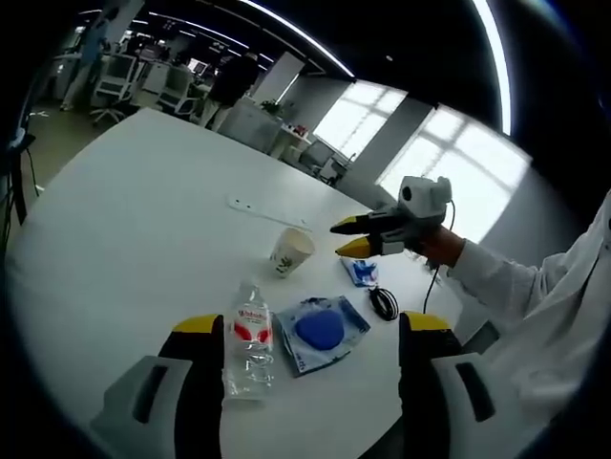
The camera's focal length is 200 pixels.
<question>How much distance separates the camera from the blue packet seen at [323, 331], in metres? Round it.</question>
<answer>0.32 m.</answer>
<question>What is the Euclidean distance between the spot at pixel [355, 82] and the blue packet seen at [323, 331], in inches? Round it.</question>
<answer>202 in.</answer>
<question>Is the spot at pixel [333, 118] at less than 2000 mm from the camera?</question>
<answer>No.</answer>
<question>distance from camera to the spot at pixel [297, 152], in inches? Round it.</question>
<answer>126 in.</answer>
